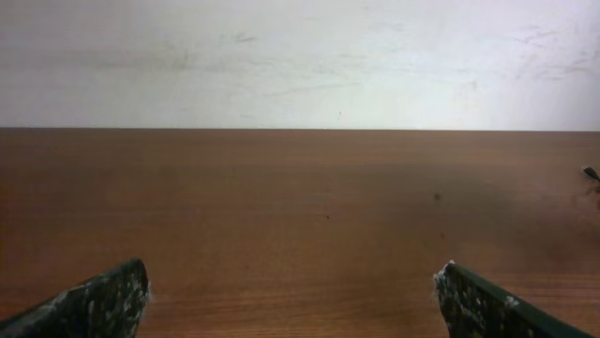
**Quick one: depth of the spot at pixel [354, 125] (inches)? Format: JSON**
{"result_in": 25.1}

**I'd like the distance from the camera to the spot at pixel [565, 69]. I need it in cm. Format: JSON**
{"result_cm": 60.7}

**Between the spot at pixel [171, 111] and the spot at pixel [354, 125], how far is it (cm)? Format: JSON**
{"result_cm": 37.1}

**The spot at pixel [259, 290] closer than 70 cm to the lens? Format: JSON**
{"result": true}

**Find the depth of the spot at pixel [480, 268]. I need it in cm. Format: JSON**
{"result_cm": 32.5}

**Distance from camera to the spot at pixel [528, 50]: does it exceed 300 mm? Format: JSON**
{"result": true}

